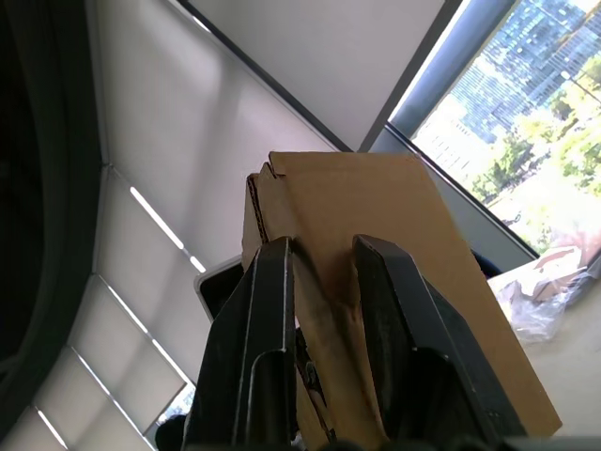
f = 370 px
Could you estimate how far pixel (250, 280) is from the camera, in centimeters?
8
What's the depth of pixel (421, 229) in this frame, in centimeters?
13
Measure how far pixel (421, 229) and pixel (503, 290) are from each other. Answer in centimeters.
63
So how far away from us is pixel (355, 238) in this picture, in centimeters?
10
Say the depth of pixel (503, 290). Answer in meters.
0.66
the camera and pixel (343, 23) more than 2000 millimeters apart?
no
